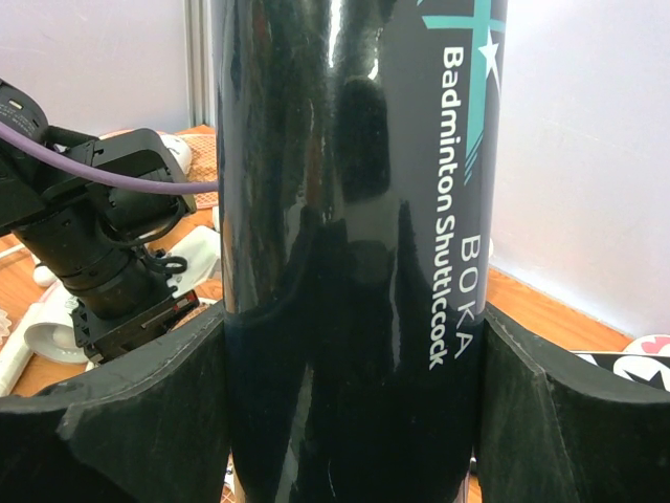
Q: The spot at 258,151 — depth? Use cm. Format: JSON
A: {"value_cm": 8.5}
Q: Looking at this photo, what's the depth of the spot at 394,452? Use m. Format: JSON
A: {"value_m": 0.095}
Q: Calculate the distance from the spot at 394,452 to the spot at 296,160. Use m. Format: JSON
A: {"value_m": 0.063}
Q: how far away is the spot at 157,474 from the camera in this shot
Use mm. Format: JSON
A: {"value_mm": 86}
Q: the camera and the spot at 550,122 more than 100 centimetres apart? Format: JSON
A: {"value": false}
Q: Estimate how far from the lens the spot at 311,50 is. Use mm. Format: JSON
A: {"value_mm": 77}
